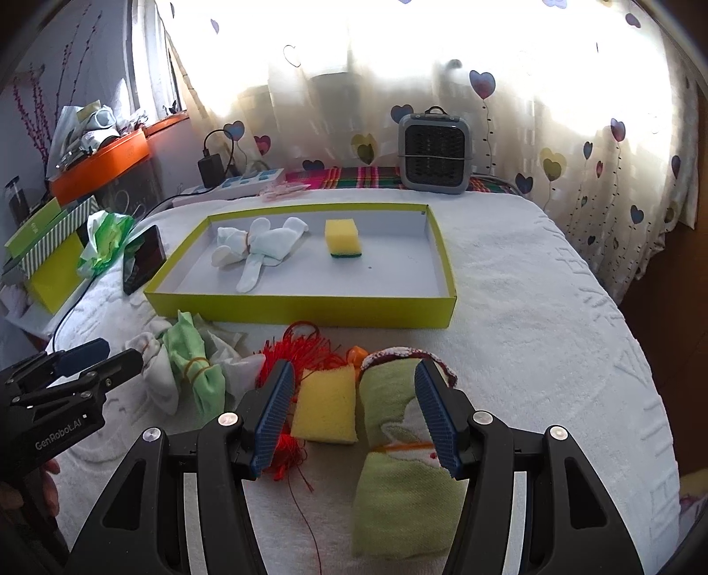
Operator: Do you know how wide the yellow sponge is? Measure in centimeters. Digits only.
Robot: 3.1
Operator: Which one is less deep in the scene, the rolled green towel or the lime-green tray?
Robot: rolled green towel
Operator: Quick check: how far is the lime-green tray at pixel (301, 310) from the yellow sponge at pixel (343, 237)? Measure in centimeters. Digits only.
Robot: 8.8
